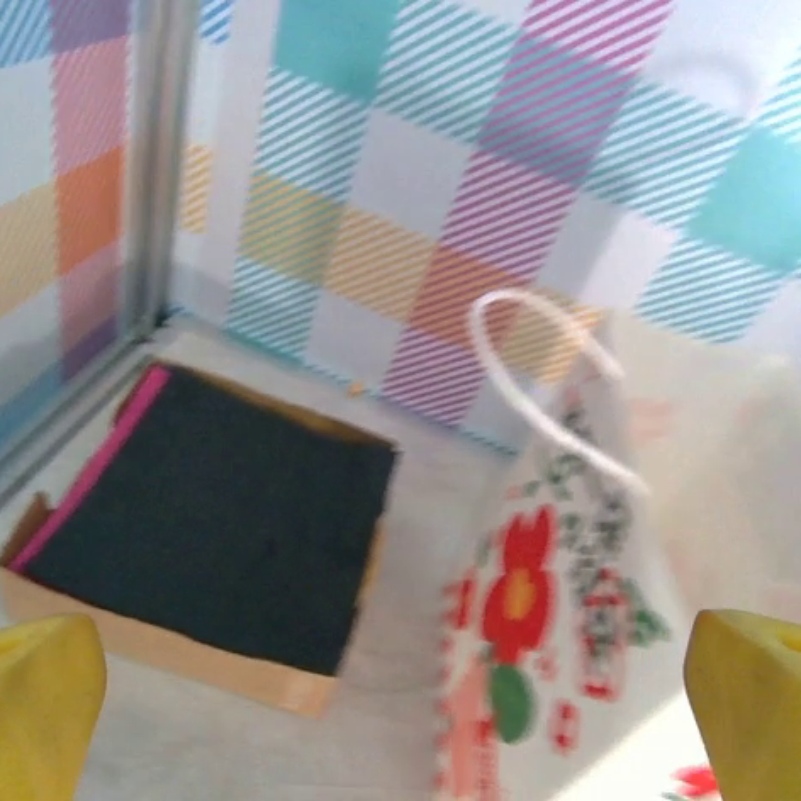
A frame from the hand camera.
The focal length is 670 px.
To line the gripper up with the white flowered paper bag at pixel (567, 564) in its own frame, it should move 84 millimeters right and 135 millimeters down.
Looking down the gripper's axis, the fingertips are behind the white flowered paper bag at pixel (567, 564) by 177 millimeters.
